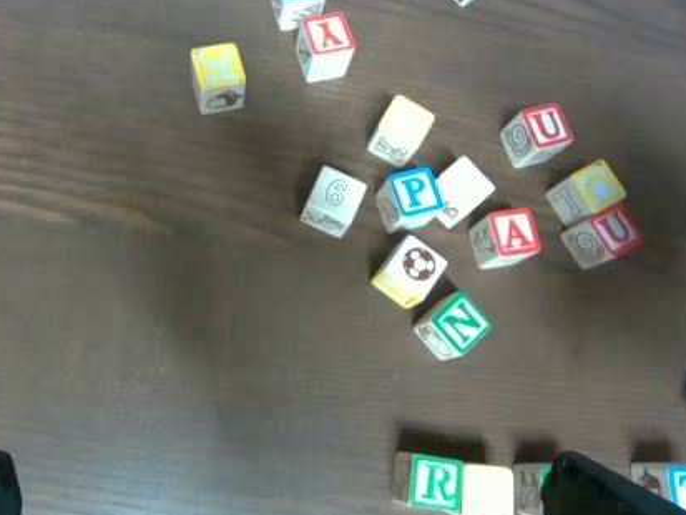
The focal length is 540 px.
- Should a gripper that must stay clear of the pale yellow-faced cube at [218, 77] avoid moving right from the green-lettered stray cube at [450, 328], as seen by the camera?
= no
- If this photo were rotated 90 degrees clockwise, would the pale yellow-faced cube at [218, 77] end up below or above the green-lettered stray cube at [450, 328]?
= above
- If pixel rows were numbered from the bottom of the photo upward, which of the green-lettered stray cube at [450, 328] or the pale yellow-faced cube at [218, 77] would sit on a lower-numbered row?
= the green-lettered stray cube
